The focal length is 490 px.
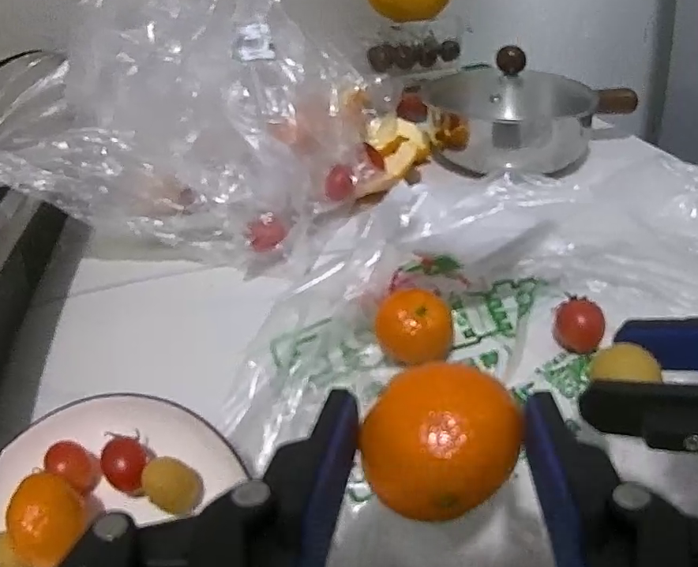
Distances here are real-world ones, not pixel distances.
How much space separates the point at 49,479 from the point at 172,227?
0.22 meters

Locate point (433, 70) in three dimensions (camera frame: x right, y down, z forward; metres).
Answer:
(0.091, -0.247, 0.517)

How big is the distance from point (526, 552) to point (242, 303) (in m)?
0.23

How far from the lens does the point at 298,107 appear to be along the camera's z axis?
1.130 feet

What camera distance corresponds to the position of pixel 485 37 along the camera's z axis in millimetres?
631

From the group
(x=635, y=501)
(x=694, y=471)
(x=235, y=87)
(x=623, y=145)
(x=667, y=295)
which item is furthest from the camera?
(x=623, y=145)

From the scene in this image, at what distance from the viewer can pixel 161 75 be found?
0.926 ft

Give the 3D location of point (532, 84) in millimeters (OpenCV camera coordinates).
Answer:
(162, -184, 394)

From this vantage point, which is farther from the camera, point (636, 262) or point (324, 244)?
point (324, 244)

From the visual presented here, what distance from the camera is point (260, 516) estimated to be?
7.5 cm

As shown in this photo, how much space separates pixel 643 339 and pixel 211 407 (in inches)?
8.35

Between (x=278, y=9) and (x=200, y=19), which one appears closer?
(x=200, y=19)

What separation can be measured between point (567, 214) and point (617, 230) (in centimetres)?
3.1

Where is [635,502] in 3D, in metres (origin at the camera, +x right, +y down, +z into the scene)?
(0.047, 0.038, 0.066)

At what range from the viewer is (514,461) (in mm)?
109

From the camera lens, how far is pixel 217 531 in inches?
2.73

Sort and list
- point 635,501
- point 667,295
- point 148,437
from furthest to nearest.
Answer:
point 667,295, point 148,437, point 635,501

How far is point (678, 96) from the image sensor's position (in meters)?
0.51

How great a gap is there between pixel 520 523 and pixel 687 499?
0.257 ft

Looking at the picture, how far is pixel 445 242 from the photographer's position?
242 mm

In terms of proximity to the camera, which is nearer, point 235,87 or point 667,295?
point 667,295

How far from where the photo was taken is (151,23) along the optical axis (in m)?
0.26

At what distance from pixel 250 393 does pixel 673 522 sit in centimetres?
20.1
